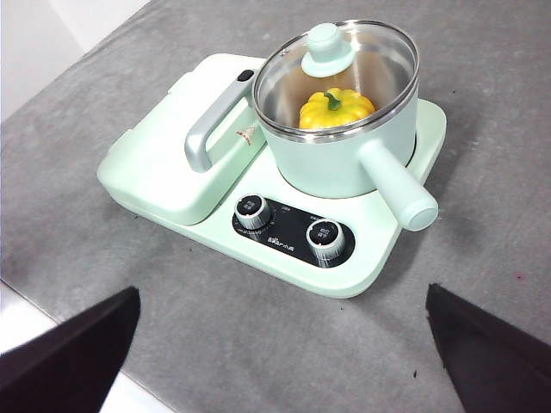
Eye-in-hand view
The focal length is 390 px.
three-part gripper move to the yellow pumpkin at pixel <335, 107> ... Right by 5.3 cm; up by 2.2 cm; forward by 29.7 cm
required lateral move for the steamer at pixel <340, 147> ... Right
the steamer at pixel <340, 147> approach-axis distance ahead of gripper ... 22.1 cm
